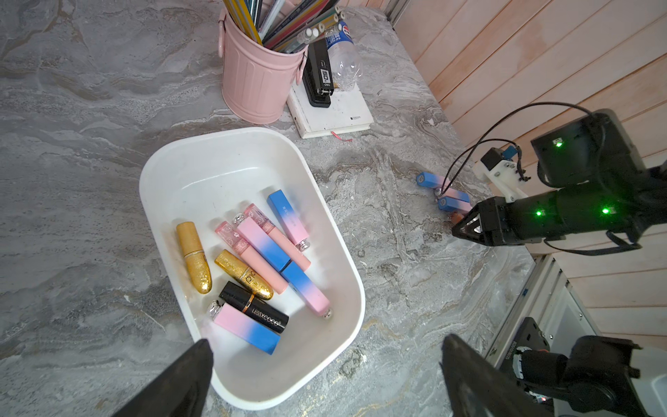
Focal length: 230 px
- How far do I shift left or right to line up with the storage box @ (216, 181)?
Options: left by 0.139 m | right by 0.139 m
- left by 0.139 m
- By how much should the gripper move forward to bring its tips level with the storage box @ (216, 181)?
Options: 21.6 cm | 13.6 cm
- 21.6 cm
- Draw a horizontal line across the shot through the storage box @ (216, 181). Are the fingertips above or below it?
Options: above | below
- below
